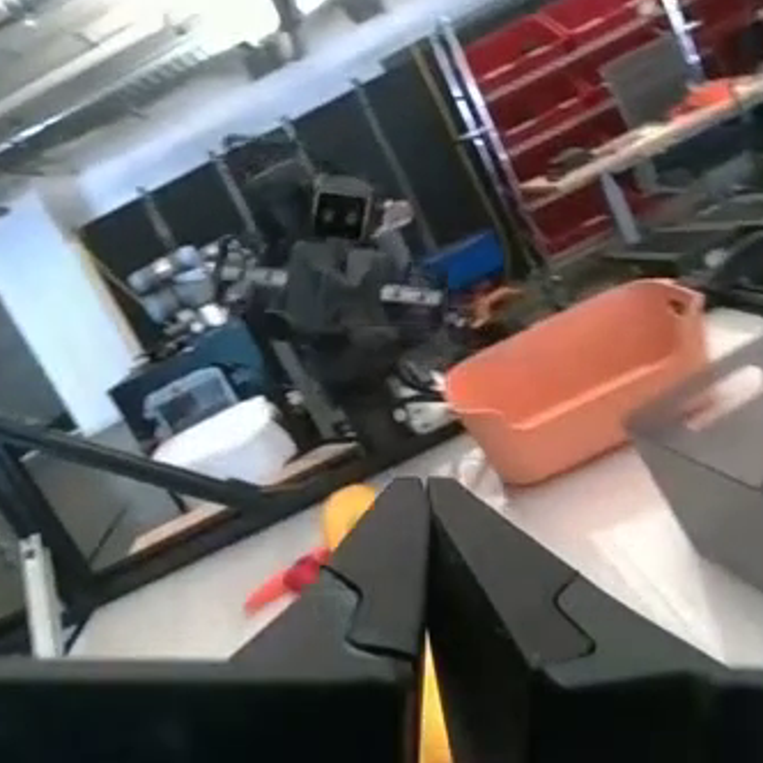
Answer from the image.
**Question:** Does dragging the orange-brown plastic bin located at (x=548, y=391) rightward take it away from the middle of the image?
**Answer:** yes

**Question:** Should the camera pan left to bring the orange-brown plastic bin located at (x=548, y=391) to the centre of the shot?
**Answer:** no

